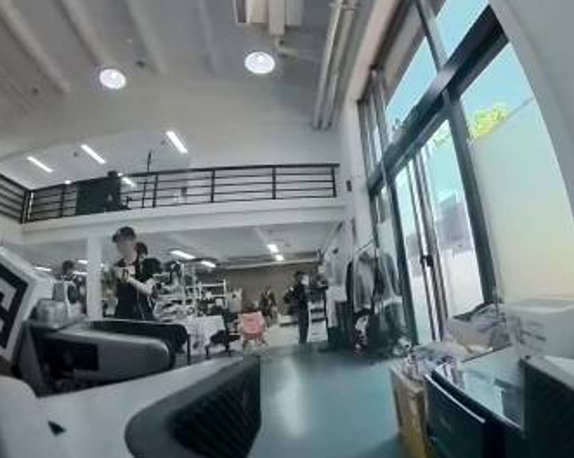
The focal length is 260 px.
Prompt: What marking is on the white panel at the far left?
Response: Bold black lines

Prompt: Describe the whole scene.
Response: This is a bright, high-ceilinged workshop with a railed mezzanine and tall windows along the right side. A person in a dark cap and dark clothes stands on the left, with other people and cluttered tables further back. Dark equipment fills the foreground, and boxes and other items sit on the right.

Prompt: Straight-line distance, the point at (281, 122) to the machine located at (477, 434)? A rough figure will do. Spell it out.
Response: Five hundred eighty-eight centimetres.

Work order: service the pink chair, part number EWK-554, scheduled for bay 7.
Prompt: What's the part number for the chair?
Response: The part number for the chair is EWK-554.

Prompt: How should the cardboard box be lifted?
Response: Support it from underneath with a firm but gentle grip so the sides don't crush.

